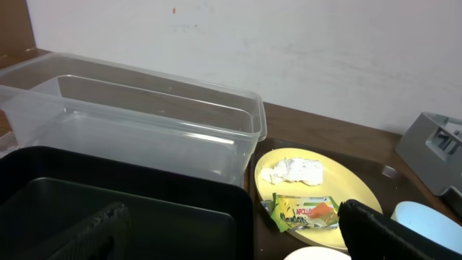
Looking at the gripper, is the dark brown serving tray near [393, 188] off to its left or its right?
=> right
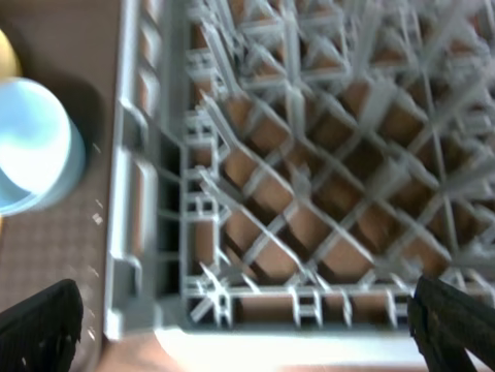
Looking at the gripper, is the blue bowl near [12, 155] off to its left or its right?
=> left
